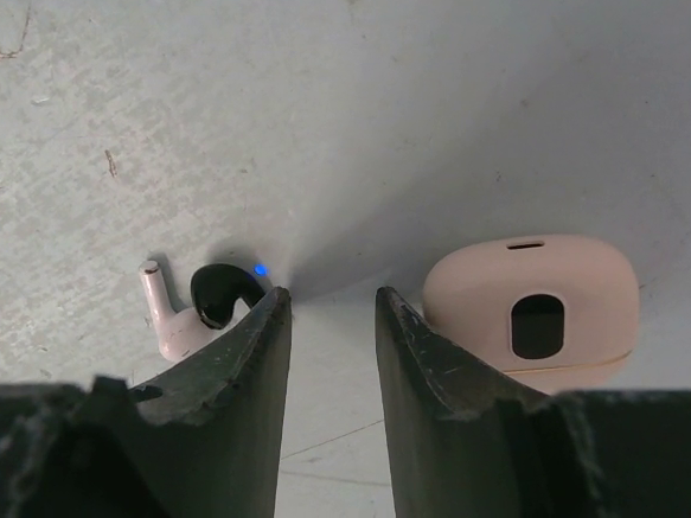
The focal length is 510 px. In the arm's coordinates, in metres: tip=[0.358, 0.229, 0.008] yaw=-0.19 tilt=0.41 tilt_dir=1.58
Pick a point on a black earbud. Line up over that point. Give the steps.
Black earbud: pixel (223, 287)
Spot straight below the gripper: (330, 291)
Gap right in the image ≈ -0.030 m
Gap up in the image ≈ 0.003 m
Image right, in the arm's axes = (cos(yaw), sin(yaw)) = (cos(-0.19), sin(-0.19)) = (0.982, -0.189)
Image up, in the arm's axes = (-sin(yaw), cos(yaw)) = (0.189, 0.982)
Move = gap right × image right + gap up × image up = -0.030 × (0.982, -0.189) + 0.003 × (0.189, 0.982) = (-0.029, 0.009) m
Target = tip + move = (0.358, 0.229) + (-0.029, 0.009) = (0.329, 0.238) m
Length of the move = √((-0.029)² + 0.009²) = 0.030 m
Lined up before moving (within 0.02 m)? 0.030 ≥ 0.02, so no
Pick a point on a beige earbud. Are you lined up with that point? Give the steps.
Beige earbud: pixel (165, 311)
Spot straight below the gripper: (330, 291)
Gap right in the image ≈ -0.050 m
Gap up in the image ≈ -0.006 m
Image right, in the arm's axes = (cos(yaw), sin(yaw)) = (cos(-0.19), sin(-0.19)) = (0.982, -0.189)
Image up, in the arm's axes = (-sin(yaw), cos(yaw)) = (0.189, 0.982)
Move = gap right × image right + gap up × image up = -0.050 × (0.982, -0.189) + (-0.006) × (0.189, 0.982) = (-0.050, 0.004) m
Target = tip + move = (0.358, 0.229) + (-0.050, 0.004) = (0.308, 0.233) m
Length of the move = √((-0.050)² + 0.004²) = 0.050 m
Lined up (within 0.02 m)? 0.050 ≥ 0.02, so no
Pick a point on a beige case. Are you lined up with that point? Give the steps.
Beige case: pixel (531, 306)
Spot straight below the gripper: (330, 291)
Gap right in the image ≈ 0.050 m
Gap up in the image ≈ 0.014 m (measured parallel to the ground, though from here the point appears below the landing spot)
Image right, in the arm's axes = (cos(yaw), sin(yaw)) = (cos(-0.19), sin(-0.19)) = (0.982, -0.189)
Image up, in the arm's axes = (-sin(yaw), cos(yaw)) = (0.189, 0.982)
Move = gap right × image right + gap up × image up = 0.050 × (0.982, -0.189) + 0.014 × (0.189, 0.982) = (0.052, 0.004) m
Target = tip + move = (0.358, 0.229) + (0.052, 0.004) = (0.410, 0.233) m
Length of the move = √(0.052² + 0.004²) = 0.052 m
Lined up (within 0.02 m)? 0.052 ≥ 0.02, so no
